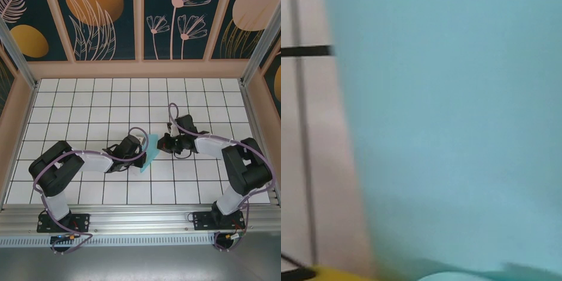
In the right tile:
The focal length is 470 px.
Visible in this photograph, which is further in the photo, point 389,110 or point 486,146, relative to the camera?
point 389,110

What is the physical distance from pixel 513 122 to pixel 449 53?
0.098ft

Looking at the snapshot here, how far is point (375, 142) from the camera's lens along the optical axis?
171 millimetres

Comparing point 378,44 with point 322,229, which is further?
point 322,229

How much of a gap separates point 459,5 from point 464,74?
19mm

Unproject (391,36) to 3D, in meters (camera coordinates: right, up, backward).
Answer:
(-0.009, 0.034, -0.157)

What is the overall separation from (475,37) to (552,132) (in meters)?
0.04

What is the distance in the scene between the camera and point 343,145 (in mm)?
186

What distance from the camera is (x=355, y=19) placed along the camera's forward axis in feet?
0.56

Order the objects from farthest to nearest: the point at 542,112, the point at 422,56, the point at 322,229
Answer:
1. the point at 322,229
2. the point at 422,56
3. the point at 542,112

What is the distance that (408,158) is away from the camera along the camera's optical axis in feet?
0.52

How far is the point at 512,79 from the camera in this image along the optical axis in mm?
124

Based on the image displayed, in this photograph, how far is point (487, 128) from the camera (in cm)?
13.2

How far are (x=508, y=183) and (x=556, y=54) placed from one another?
0.121 feet

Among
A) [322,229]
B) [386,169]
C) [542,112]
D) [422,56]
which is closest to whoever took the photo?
[542,112]

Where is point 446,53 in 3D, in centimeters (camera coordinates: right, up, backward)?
(0.8, 2.5, -14.0)

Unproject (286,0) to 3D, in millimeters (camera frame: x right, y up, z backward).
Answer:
(-55, 57, -202)

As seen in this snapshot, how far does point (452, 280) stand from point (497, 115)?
5.7 cm

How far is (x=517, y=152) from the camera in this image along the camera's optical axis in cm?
12.6

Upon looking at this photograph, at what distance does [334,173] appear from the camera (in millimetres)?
194

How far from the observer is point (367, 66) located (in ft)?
0.55

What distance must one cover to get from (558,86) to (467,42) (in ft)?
0.10

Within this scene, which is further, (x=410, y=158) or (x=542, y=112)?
(x=410, y=158)
